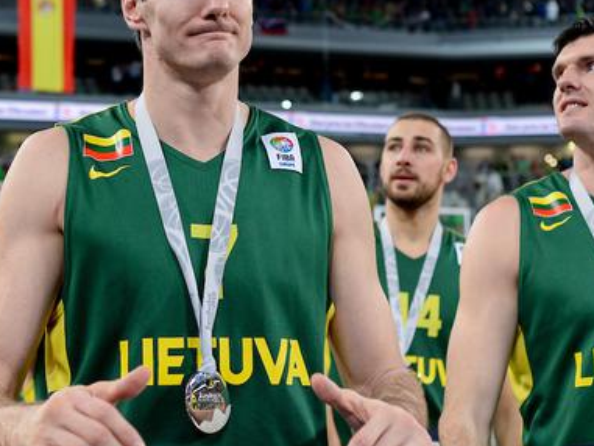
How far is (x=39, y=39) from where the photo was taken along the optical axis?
20732 mm

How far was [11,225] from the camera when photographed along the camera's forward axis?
247 cm

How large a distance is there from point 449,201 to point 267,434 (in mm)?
29252

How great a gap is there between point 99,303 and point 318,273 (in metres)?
0.48

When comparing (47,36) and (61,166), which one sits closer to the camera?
(61,166)

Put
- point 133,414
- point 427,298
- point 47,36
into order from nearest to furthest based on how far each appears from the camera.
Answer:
1. point 133,414
2. point 427,298
3. point 47,36

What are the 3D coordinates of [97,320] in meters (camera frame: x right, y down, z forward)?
(-0.42, 0.21, 2.48)

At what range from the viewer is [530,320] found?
3.53 m

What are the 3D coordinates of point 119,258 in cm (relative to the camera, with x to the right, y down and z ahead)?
(-38, 7, 251)

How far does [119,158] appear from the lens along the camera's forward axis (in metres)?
2.63

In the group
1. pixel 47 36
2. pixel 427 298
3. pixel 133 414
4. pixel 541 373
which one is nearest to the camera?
pixel 133 414

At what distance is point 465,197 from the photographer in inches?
1359

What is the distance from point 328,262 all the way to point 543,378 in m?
1.12

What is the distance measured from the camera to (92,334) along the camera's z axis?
249cm

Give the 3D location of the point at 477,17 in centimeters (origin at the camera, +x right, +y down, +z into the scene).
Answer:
(566, -642, 3699)

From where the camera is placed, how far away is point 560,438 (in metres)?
3.40

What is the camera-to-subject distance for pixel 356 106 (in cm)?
3513

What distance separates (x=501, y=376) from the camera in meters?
3.51

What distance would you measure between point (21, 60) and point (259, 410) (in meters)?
19.2

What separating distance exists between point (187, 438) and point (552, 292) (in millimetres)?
1489

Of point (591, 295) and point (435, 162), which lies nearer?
point (591, 295)

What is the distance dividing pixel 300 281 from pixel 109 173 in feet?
1.58

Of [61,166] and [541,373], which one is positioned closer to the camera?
[61,166]
